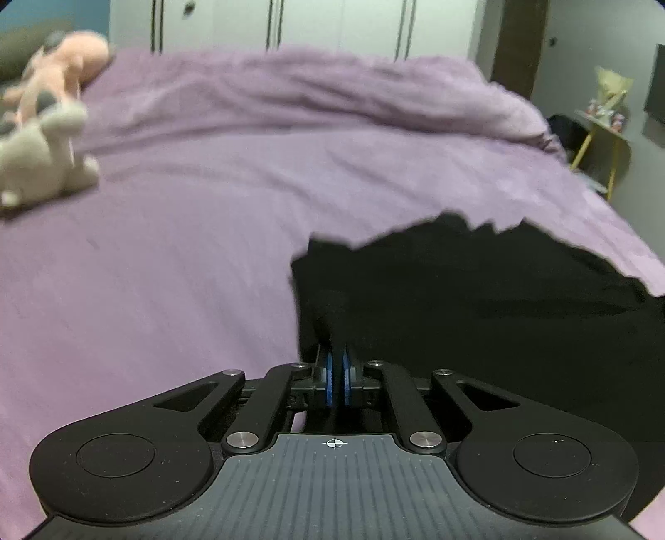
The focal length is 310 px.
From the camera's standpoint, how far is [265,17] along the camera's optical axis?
136.5 cm

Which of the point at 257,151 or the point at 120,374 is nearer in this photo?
the point at 120,374

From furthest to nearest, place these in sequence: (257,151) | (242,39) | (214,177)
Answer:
(242,39) > (257,151) > (214,177)

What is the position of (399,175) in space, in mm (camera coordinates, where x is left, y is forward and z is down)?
(-97, 431, -145)

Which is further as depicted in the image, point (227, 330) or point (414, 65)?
point (414, 65)

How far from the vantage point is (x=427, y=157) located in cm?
50.7

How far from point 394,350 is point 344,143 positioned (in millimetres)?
436

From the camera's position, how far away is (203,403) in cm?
7.3

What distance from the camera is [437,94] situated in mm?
631

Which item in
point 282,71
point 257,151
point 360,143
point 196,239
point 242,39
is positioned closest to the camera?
point 196,239

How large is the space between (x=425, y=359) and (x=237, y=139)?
19.69 inches

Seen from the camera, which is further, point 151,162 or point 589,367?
point 151,162

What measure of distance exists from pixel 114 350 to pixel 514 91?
3.639 meters

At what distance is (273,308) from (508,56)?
3789 millimetres

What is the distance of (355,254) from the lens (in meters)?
0.252

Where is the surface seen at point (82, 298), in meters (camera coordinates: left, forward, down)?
(0.222, 0.208, 0.021)

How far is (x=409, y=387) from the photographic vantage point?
8.6 cm

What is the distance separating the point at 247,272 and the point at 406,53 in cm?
197.7

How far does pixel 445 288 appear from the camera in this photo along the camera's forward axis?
23.4 centimetres

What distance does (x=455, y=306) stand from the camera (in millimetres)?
221

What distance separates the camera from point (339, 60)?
2.287 ft

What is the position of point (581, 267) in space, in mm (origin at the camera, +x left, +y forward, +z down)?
(-298, 284, -9)

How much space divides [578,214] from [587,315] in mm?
307
